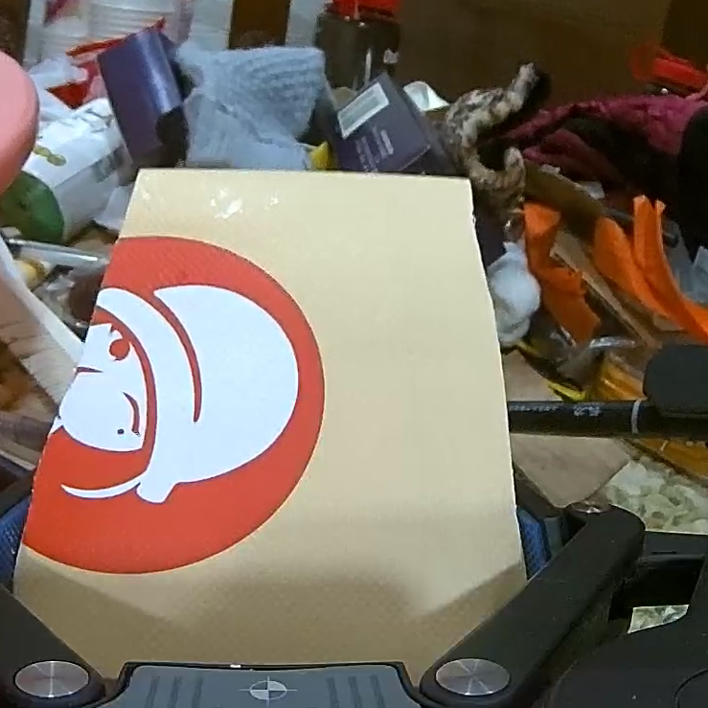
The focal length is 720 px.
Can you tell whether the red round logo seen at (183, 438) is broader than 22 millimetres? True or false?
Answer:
True.
